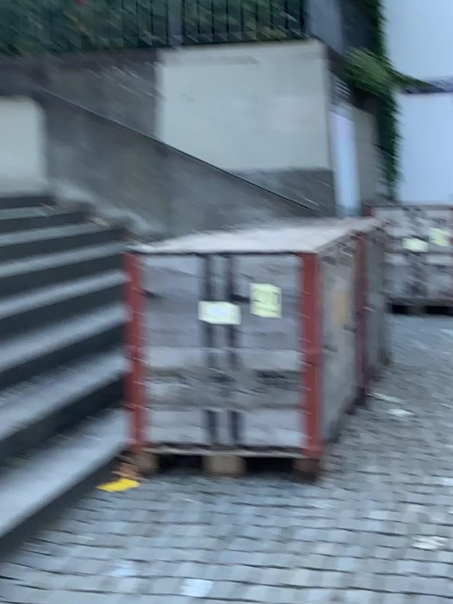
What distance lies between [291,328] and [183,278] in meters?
0.48

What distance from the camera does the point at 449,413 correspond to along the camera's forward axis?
466cm

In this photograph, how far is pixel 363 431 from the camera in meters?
4.46

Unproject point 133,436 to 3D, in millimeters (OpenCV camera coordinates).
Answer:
(-381, 554, 4038)

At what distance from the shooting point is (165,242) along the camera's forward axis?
4.01 metres

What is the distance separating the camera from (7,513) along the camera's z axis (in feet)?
11.1

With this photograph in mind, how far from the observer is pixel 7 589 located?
2.97m

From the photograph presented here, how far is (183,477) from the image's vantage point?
3962 mm

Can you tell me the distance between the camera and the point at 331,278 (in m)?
4.04

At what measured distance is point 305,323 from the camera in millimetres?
3803

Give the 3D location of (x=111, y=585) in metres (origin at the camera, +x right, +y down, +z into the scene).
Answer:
(-0.34, 0.85, 2.97)

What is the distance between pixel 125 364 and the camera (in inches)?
158

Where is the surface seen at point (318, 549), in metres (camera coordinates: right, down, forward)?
(0.30, 0.81, 3.18)
